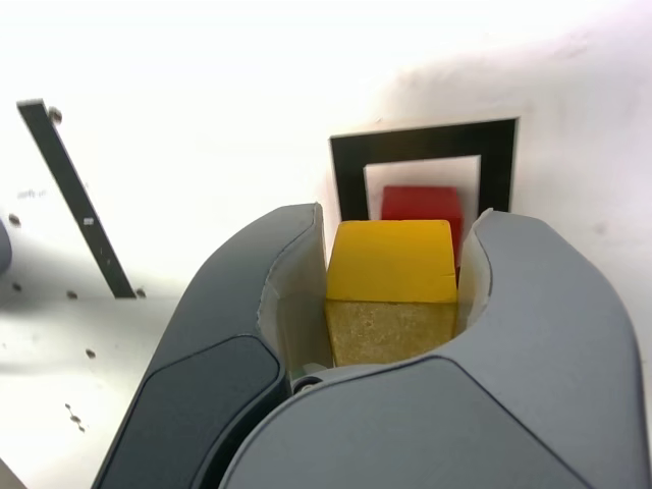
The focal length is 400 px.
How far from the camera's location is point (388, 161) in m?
0.22

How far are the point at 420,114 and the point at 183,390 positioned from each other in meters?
0.18

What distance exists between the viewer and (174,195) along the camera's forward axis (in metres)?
0.26

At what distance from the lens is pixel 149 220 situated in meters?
0.27

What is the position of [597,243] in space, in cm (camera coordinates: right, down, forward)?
(15.7, -0.1, 22.5)

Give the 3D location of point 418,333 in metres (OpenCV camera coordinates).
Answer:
(0.028, 0.026, 0.119)

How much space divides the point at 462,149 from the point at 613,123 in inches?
2.81

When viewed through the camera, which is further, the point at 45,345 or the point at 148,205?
the point at 45,345

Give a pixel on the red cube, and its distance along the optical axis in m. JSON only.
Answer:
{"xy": [420, 202], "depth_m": 0.213}

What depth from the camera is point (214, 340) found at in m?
0.08

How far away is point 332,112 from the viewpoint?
213mm

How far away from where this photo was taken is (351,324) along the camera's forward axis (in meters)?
0.12

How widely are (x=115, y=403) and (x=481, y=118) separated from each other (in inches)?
15.99

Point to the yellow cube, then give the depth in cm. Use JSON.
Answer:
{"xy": [392, 263], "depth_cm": 12.7}

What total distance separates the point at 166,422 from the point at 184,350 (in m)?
0.01

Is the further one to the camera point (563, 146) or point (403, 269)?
point (563, 146)

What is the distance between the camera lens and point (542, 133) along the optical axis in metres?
0.20

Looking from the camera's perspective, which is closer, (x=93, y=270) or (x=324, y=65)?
(x=324, y=65)

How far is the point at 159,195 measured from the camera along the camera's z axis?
0.26 meters
